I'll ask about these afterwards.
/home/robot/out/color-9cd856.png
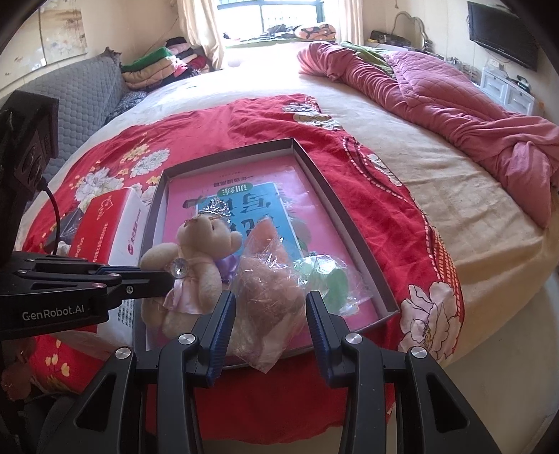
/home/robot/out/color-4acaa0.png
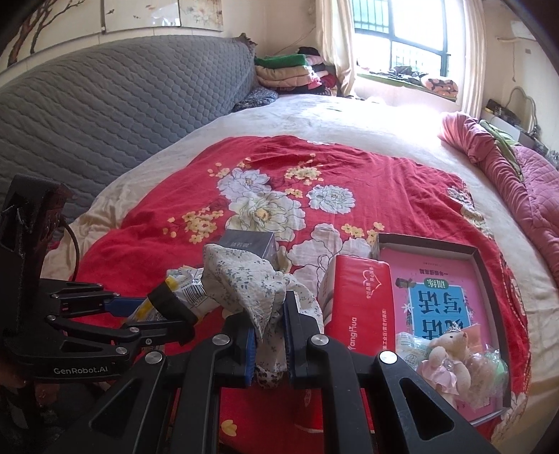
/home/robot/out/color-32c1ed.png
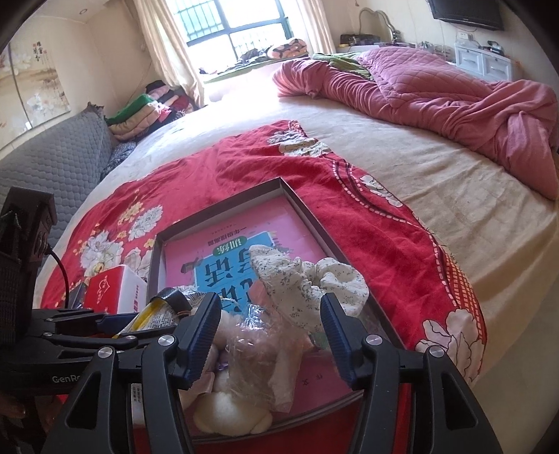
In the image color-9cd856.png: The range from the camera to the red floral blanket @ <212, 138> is 44.8 centimetres.
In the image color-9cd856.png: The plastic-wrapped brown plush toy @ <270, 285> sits 11.3 centimetres from the camera.
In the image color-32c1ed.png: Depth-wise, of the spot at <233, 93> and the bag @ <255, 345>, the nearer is the bag @ <255, 345>.
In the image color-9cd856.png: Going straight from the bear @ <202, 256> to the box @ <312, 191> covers 18.6 centimetres.
